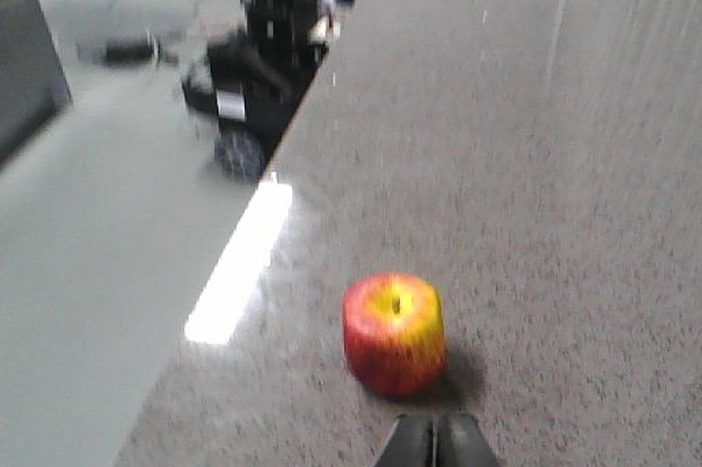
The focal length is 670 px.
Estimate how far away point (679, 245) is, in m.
0.57
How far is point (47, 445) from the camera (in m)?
1.37
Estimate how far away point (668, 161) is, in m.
0.67
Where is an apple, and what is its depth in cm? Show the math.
Position in the image: (395, 335)
Edges: (394, 273), (394, 396)
Apparent size = 396 − 273 = 123 px
Actual size ≈ 7.9 cm
Depth = focal length × actual size ÷ apparent size = 670 × 7.9 ÷ 123 = 43.0 cm
